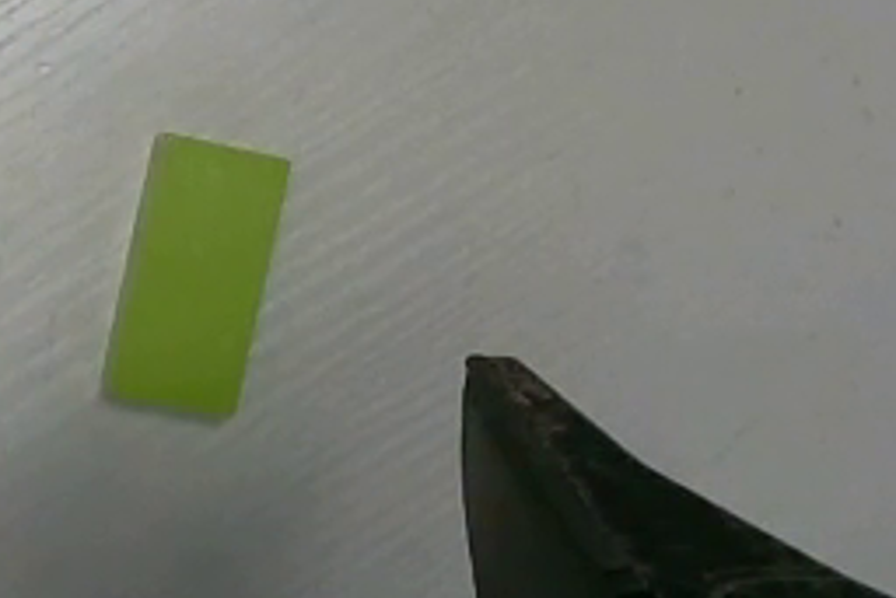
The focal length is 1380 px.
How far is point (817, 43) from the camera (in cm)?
28.7
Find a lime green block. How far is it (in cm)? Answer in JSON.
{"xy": [211, 197], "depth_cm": 25.5}
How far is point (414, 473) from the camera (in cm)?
27.4
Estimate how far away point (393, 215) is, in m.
0.273
